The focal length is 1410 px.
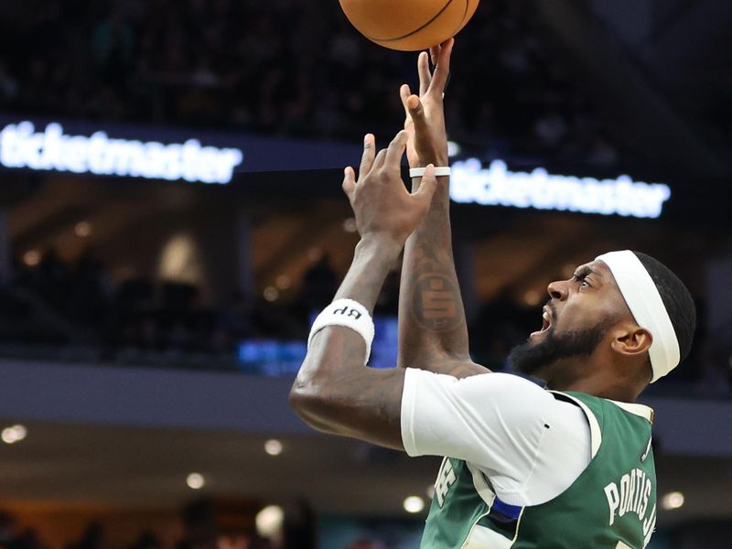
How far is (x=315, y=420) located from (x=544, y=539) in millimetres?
474

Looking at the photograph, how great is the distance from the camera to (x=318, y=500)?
2048cm

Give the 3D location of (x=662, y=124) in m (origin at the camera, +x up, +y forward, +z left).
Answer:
(2.14, 20.17, -4.23)

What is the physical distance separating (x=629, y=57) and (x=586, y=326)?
59.6 ft

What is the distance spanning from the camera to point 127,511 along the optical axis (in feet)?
70.1

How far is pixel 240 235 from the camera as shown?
62.9ft

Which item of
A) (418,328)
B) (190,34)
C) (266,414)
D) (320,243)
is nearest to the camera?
(418,328)

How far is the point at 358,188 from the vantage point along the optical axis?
8.91 feet

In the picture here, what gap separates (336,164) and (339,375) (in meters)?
14.5

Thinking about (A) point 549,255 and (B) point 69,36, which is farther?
(A) point 549,255

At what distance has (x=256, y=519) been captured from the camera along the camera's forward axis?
66.8 ft

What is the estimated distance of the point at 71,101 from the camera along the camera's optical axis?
51.4 ft

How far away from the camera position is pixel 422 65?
3375mm

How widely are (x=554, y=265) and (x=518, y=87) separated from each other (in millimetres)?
3767

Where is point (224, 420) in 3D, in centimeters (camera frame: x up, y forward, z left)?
(-151, 1463, 146)

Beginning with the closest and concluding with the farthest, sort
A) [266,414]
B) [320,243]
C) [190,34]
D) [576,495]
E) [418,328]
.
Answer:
[576,495], [418,328], [266,414], [190,34], [320,243]

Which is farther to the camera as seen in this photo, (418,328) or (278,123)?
(278,123)

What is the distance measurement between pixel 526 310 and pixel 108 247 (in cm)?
610

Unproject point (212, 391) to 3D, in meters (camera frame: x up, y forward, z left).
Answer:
(-1.20, 14.50, 1.57)

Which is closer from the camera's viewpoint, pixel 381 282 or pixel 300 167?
pixel 381 282

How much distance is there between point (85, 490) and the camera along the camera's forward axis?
1944 centimetres

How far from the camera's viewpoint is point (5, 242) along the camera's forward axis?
17.1 meters

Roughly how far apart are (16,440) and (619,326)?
43.0 ft
